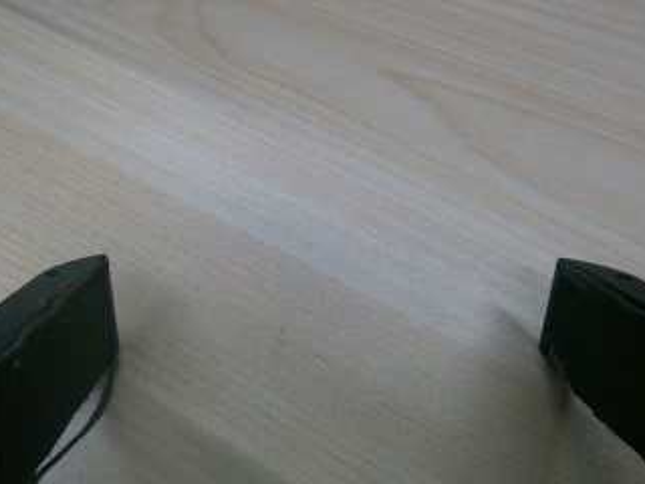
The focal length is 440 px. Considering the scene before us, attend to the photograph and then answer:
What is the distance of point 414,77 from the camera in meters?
0.14

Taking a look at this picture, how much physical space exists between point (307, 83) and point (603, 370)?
104mm

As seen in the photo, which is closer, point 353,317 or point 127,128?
point 353,317

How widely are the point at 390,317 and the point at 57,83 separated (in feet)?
0.39

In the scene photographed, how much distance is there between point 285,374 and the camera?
0.09m

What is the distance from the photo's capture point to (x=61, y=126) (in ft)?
0.40

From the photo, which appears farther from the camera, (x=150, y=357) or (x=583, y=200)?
(x=583, y=200)

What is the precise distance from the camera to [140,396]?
0.09 meters

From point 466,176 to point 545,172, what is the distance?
0.02 m

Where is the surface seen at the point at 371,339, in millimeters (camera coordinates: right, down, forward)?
(11, 22, 99)

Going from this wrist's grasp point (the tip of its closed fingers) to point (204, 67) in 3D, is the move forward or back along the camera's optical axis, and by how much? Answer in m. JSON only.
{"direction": "forward", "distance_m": 0.021}

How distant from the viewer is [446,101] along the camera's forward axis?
0.439 feet

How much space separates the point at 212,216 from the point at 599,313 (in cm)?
8.4

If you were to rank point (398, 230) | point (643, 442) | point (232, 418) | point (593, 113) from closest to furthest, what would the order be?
point (643, 442) → point (232, 418) → point (398, 230) → point (593, 113)

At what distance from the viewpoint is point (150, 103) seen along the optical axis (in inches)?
4.98

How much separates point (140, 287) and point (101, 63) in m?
0.08

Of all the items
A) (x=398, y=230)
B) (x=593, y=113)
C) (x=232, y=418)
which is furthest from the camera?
(x=593, y=113)

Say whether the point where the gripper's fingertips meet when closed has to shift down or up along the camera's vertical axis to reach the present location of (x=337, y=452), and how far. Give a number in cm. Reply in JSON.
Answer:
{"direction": "down", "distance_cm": 3.6}

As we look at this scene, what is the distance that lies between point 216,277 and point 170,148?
0.04 metres

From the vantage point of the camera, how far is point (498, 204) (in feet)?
0.39

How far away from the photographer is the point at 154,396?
90 millimetres

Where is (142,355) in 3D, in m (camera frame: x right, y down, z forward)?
(-0.040, 0.025, 0.094)

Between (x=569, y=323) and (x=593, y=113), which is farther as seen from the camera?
(x=593, y=113)

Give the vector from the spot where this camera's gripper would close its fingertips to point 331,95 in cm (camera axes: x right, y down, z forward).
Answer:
(0.3, -5.0, 1.9)

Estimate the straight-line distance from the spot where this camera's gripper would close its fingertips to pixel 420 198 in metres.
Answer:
0.03

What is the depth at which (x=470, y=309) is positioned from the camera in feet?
0.34

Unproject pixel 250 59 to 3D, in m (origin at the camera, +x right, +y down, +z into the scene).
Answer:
(-0.023, -0.058, 0.137)
